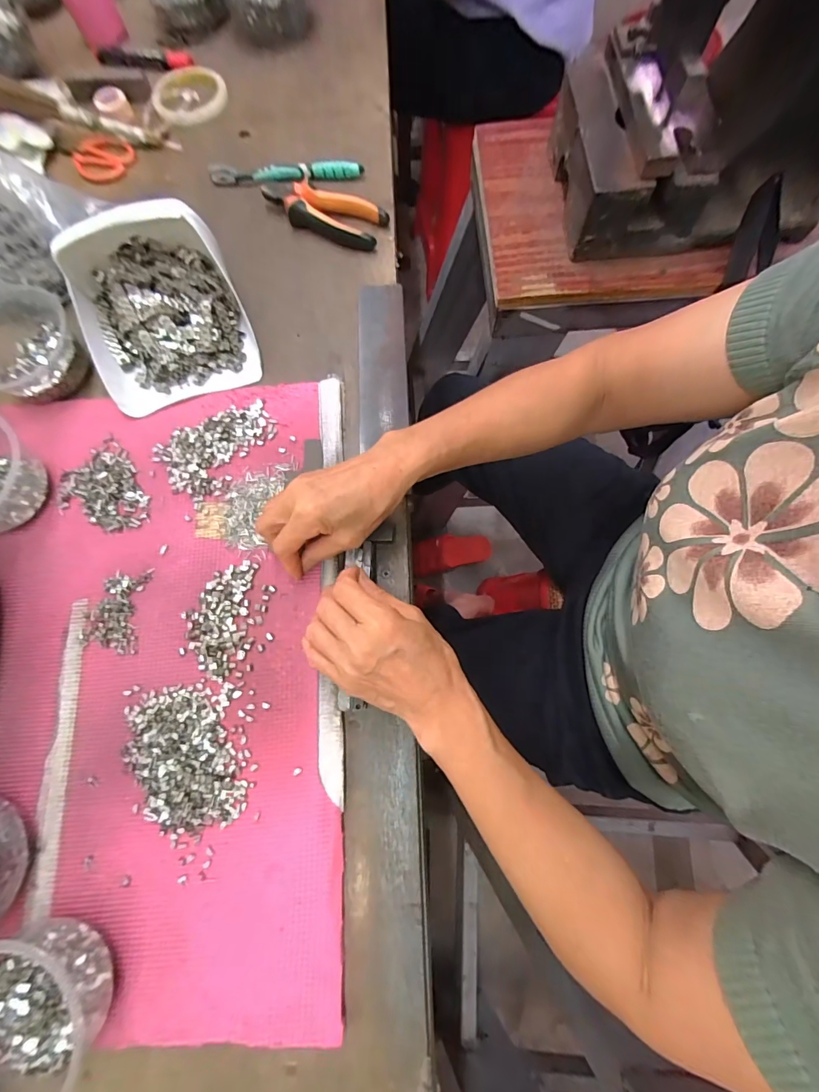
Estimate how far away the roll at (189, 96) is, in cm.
55.0
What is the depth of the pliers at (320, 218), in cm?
48.7
